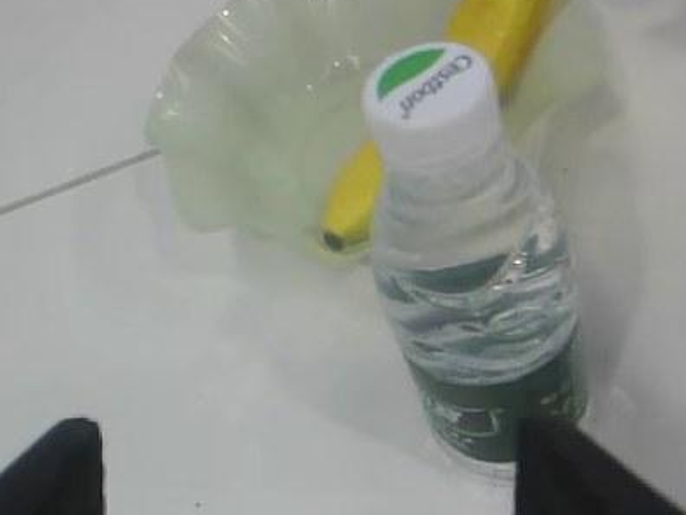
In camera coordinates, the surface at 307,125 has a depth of 47 centimetres.
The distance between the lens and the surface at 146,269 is 44 centimetres.
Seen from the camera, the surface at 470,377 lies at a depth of 26 centimetres.
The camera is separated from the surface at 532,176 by 24 centimetres.
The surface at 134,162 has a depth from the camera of 50 centimetres.
